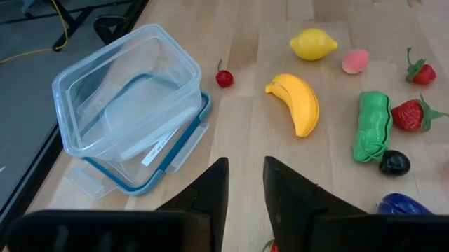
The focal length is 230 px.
**Question:** Which way would you flick the green pea pod, left or right from the camera's view, to widen its gap to the banana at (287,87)?
**Answer:** right

**Question:** If I'm facing the camera, should I look to my right or left of the banana to find the green pea pod?
**Answer:** left

**Question:** If a level laser beam moves upward across the image from its bottom, which of the green pea pod or the banana does it cross first?
**Answer:** the green pea pod

**Question:** In pixel coordinates with the origin at the top-left and y increasing downward, which has the larger y value: the green pea pod or the banana?
**Answer:** the green pea pod

